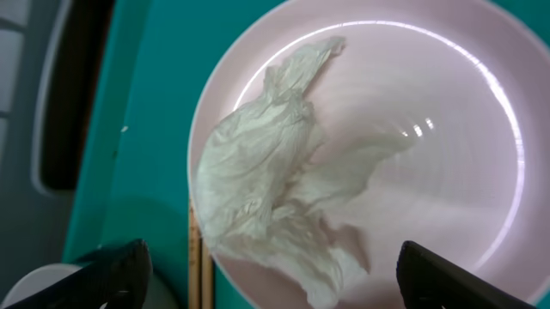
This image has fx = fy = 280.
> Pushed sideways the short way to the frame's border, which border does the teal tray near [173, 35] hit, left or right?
left
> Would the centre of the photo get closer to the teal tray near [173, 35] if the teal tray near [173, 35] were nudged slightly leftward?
no
